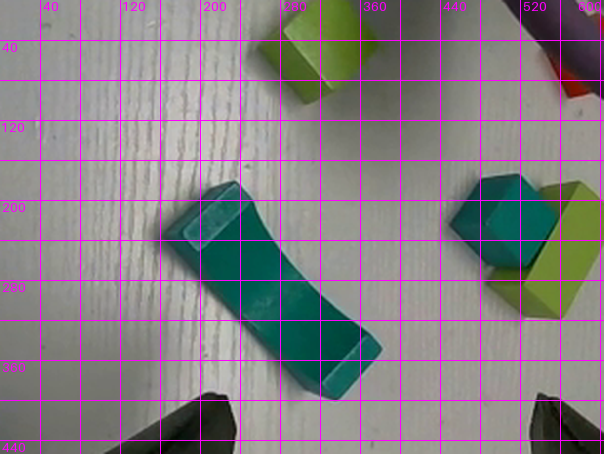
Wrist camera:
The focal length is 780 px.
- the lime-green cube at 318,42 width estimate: 3.2 cm
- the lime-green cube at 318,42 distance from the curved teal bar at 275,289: 8.0 cm
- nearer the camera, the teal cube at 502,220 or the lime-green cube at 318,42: the lime-green cube
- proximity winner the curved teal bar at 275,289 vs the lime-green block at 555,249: the curved teal bar
